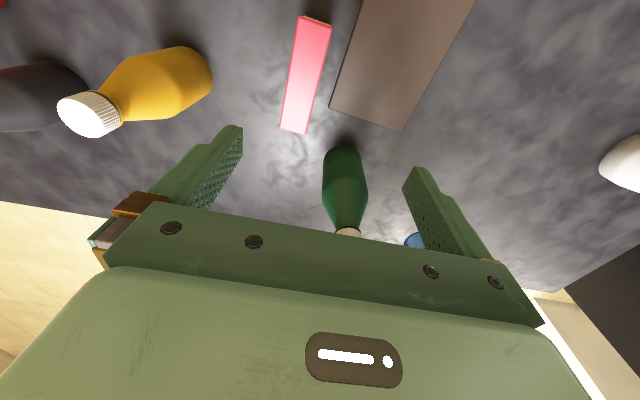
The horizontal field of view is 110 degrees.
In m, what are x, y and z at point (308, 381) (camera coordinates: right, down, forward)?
(-0.002, 0.031, 0.039)

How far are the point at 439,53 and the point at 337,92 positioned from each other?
0.110 metres

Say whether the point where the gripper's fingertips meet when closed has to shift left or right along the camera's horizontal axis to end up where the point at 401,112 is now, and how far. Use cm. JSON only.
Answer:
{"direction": "right", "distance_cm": 9.2}

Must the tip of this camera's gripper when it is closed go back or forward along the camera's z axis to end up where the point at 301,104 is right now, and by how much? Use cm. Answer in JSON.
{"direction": "forward", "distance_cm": 8.1}

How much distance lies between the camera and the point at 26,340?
3.092m

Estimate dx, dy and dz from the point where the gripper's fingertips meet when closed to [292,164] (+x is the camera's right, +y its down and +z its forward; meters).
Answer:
(-0.046, -0.026, 0.184)

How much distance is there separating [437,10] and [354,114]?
0.390 feet

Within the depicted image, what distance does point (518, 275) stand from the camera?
0.486 m

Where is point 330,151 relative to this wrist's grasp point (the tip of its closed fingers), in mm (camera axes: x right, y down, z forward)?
(8, -39, 156)

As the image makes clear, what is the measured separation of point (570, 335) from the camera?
5.641ft

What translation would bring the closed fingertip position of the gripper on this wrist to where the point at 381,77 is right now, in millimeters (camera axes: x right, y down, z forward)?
(62, -109, 100)

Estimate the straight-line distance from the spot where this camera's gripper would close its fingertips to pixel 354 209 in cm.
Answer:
8.8

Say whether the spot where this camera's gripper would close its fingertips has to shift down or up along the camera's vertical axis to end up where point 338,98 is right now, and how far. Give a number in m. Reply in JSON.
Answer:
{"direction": "up", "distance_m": 0.093}

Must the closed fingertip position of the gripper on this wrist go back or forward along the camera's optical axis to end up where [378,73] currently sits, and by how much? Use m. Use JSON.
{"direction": "forward", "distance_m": 0.098}

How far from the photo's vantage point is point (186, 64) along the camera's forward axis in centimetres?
21.9

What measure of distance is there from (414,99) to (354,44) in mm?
91

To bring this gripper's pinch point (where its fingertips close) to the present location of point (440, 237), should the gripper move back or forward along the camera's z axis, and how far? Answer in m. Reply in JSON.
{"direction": "back", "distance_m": 0.040}

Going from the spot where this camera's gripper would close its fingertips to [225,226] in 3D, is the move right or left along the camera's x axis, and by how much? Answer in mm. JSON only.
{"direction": "left", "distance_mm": 31}

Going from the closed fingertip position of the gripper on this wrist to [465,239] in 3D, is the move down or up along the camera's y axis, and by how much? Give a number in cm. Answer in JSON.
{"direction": "down", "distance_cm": 4.4}

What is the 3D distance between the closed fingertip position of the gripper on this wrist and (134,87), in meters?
0.158
